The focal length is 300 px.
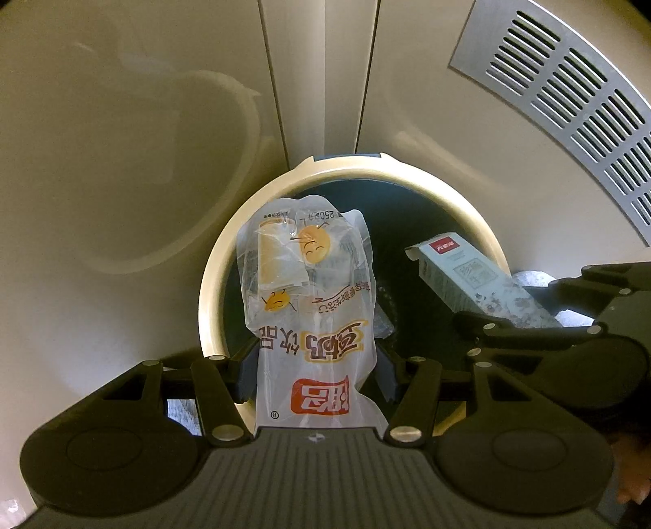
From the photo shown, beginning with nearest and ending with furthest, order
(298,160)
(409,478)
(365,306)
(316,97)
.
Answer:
(409,478)
(365,306)
(316,97)
(298,160)

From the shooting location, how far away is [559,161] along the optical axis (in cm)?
16.2

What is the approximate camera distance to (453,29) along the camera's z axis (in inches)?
5.25

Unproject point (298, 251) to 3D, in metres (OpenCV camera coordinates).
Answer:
(-0.012, -0.010, 0.169)

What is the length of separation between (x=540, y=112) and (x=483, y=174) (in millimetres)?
96

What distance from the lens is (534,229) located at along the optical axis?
0.241 meters

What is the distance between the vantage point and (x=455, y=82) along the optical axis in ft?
0.569

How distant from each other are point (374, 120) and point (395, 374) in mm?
250

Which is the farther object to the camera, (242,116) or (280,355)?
(242,116)

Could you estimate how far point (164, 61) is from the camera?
4.26 inches

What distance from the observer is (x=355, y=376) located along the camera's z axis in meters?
0.130

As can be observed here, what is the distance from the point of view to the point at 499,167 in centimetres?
21.6

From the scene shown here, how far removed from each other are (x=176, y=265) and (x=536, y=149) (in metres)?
0.304

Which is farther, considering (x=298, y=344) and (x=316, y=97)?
(x=316, y=97)

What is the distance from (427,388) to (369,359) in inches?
2.21

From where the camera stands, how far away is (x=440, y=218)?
278 millimetres

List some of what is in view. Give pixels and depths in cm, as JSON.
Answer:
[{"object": "round cream-rimmed trash bin", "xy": [211, 293], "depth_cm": 24.7}, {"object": "pale blue cardboard box", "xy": [468, 277], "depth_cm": 18.1}]

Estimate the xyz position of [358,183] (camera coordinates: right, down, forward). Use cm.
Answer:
(3.7, -8.4, 28.1)
